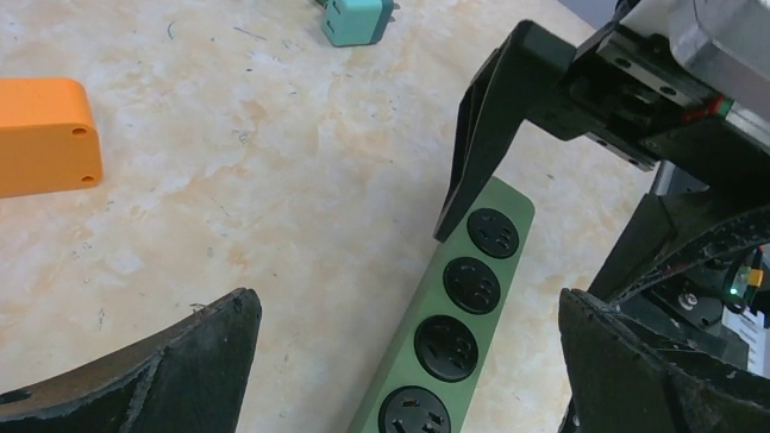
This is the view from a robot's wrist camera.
Is the plug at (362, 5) positioned on the left of my jaws? Yes or no?
=> Yes
Does the gripper undershoot the plug with its fingertips when it advances 70 centimetres in its pointing direction? Yes or no?
=> No
